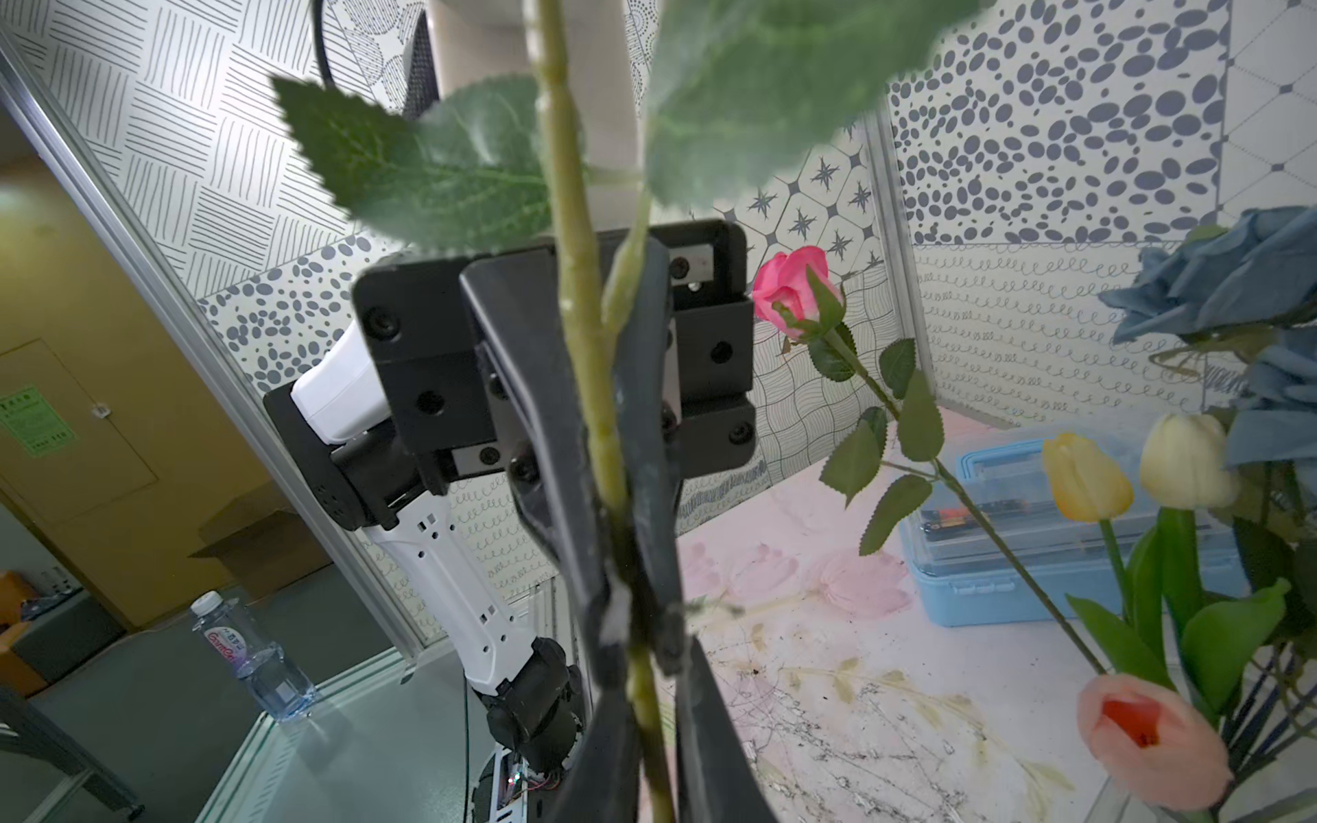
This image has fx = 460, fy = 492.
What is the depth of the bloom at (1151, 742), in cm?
14.5
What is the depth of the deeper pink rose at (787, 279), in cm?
29.8
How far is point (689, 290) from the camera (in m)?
0.136
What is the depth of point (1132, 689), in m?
0.150
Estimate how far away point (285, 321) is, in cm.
64.0
